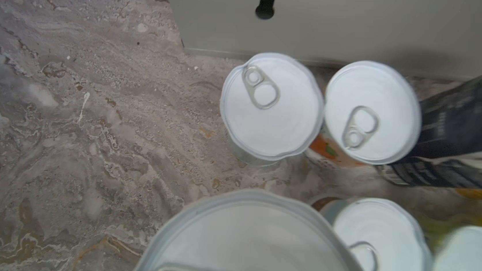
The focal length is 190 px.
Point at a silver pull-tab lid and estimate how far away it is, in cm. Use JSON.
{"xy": [264, 91], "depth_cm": 14.4}
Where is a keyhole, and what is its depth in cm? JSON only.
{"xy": [264, 11], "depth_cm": 16.2}
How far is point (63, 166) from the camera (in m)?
0.178
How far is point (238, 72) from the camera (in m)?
0.144
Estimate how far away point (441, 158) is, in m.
0.134
